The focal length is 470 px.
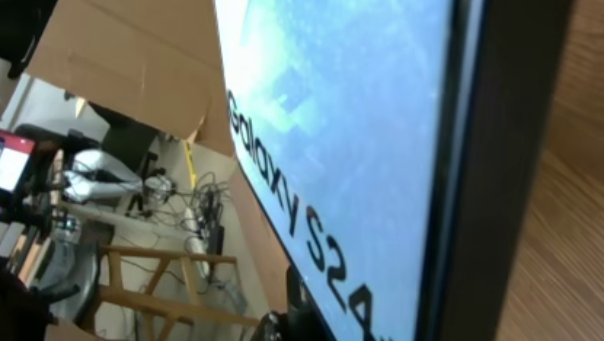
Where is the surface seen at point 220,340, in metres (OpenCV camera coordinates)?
(-0.375, 0.784, 2.199)

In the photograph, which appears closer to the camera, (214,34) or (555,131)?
(555,131)

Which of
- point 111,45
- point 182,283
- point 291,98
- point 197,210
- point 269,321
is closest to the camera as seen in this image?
point 291,98

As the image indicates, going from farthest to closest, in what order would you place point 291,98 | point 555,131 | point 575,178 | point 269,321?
point 555,131 > point 575,178 > point 269,321 > point 291,98

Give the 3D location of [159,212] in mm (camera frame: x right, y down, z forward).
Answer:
(-1041, 303, 3496)

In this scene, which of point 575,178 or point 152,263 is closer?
point 575,178

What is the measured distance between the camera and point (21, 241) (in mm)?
2213

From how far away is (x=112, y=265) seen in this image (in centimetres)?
209.2

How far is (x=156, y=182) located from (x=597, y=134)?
11.489 ft

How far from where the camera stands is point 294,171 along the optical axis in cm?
6.4

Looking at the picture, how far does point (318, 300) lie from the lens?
0.064m

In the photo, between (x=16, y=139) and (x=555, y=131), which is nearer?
(x=555, y=131)

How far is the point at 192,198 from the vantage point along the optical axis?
3.155 metres

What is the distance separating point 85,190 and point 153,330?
3.539 ft

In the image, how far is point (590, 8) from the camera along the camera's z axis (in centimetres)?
45.5

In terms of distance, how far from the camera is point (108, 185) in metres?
3.160

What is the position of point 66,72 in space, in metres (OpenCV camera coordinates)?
(-0.379, -0.158, 0.768)

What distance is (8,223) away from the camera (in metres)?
2.170

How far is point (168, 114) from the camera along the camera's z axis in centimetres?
86.6

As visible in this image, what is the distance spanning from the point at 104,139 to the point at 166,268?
1643 mm

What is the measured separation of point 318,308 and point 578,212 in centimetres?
41.5

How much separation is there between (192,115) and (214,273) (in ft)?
6.063

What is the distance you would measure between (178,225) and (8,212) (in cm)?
115.0
